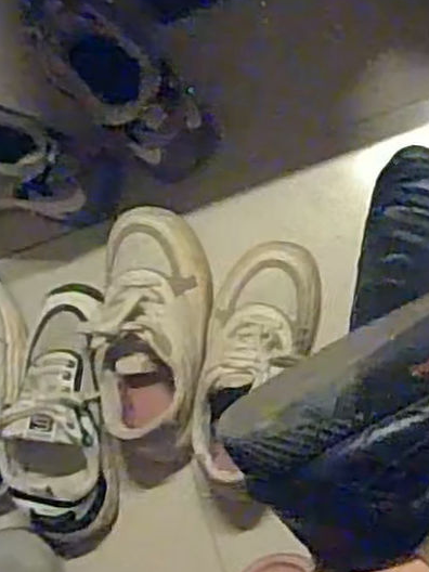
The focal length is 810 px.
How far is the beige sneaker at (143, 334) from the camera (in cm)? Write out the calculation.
Edge pixels: (170, 212), (129, 448)
Real size across the view: about 23.6 cm
Size in the image = sqrt((170 - 129)^2 + (448 - 212)^2) = 240 px
Depth = focal length * real size / size in the image = 810 * 23.6 / 240 = 79.7 cm
